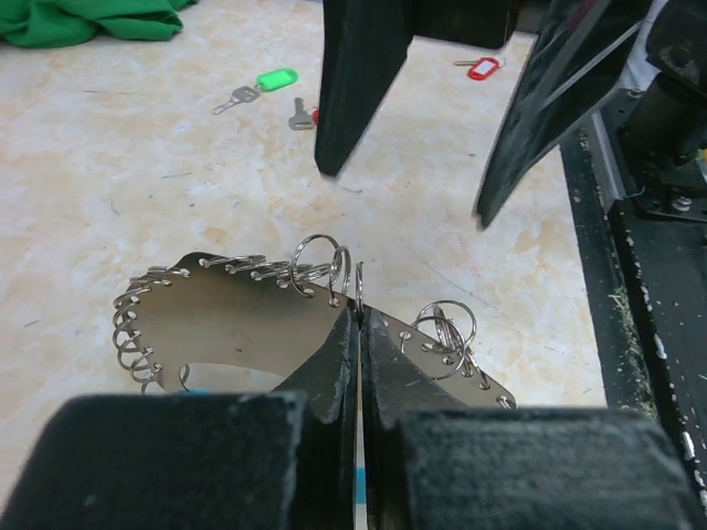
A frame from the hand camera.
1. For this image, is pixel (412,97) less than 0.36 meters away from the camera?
no
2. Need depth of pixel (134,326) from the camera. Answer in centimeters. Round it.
17 centimeters, roughly.
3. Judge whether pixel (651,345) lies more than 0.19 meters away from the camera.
yes
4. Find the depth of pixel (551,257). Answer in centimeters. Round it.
Somewhere near 33 centimeters.
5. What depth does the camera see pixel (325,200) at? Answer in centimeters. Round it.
Roughly 35 centimeters.
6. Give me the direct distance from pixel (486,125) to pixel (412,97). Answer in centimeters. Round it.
Roughly 8 centimeters in a straight line.
